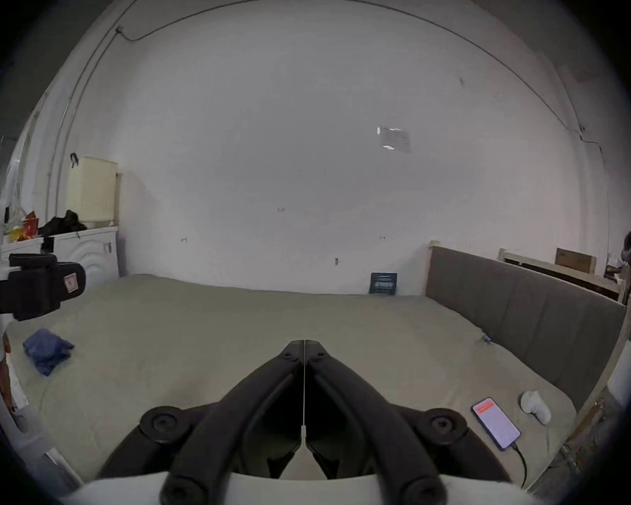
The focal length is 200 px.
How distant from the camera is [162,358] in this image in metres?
0.41

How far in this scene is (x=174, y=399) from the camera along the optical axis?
29.2 cm

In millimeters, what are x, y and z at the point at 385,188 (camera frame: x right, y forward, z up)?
(417, 1118, 379)

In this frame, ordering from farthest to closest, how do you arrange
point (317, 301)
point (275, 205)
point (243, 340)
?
point (275, 205) → point (317, 301) → point (243, 340)

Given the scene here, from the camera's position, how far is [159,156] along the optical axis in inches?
39.92

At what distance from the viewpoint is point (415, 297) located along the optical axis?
41.90 inches

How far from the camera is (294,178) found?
1089 millimetres

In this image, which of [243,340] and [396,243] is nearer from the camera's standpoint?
[243,340]

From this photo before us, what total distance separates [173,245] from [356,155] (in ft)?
4.24

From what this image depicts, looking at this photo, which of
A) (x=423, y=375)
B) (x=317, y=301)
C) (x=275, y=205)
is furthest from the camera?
(x=275, y=205)

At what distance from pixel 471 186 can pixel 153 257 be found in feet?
7.65

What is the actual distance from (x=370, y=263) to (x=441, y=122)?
1.16 meters

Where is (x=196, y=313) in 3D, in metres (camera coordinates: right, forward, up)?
(-0.492, 0.713, -0.255)

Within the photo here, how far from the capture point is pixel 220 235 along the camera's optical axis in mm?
1112

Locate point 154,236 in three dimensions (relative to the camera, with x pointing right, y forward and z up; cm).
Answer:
(-110.2, 108.7, 11.6)

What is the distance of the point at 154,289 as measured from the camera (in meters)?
0.88

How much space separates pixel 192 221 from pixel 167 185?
33.2 cm

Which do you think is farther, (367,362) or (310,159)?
(310,159)

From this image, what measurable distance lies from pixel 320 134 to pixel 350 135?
0.18m

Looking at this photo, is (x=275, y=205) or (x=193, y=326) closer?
(x=193, y=326)

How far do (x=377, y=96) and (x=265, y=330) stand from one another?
1.48 metres

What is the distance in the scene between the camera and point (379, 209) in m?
1.13

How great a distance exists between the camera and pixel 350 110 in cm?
104.0
